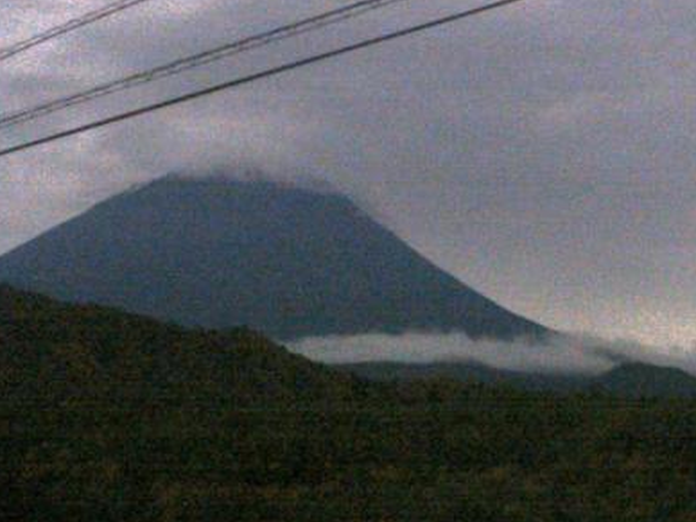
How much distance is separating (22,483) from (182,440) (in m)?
4.36

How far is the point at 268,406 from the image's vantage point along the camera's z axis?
36.9 meters

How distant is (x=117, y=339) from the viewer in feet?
121

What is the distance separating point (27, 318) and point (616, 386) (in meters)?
15.6

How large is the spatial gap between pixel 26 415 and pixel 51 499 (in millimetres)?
2405

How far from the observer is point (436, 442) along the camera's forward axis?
1424 inches

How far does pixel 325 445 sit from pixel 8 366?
26.5ft

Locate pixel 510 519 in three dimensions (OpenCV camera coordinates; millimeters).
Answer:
(3683, 5866, 32646)

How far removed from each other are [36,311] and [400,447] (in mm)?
9669

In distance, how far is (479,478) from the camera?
112 feet

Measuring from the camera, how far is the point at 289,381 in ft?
123

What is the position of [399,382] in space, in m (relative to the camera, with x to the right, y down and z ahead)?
(1.40, 3.34, 39.62)

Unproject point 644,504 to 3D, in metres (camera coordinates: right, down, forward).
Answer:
(6.94, 5.70, 33.48)

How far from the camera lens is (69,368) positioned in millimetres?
36722

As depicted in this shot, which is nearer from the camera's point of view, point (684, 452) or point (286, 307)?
point (684, 452)

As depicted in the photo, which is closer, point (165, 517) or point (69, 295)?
point (165, 517)

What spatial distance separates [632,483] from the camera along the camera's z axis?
1293 inches

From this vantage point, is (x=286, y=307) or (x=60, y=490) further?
(x=286, y=307)

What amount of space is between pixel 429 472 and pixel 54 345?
10.1 m

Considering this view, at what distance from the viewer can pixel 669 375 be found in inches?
1599

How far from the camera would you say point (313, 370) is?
127 ft
